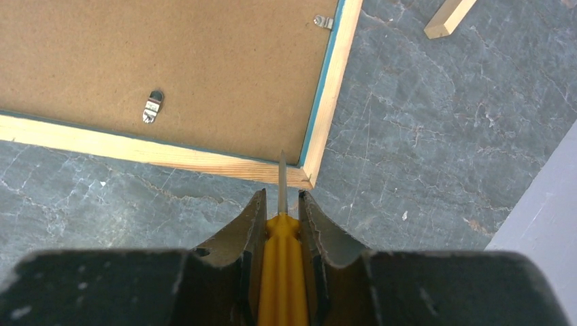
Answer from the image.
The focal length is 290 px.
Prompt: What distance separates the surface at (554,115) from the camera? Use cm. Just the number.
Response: 37

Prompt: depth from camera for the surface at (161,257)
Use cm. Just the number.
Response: 3

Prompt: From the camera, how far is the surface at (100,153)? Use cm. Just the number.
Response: 18

